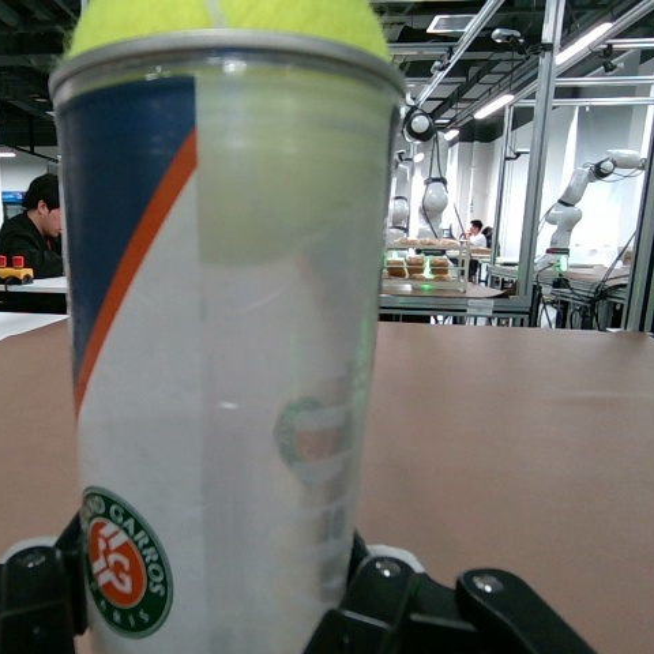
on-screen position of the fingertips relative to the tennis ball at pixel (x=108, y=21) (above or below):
below
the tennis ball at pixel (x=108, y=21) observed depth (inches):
3.1
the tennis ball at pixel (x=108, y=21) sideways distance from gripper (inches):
0.4 left
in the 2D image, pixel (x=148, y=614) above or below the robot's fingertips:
below
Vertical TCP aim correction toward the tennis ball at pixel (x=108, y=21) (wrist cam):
up
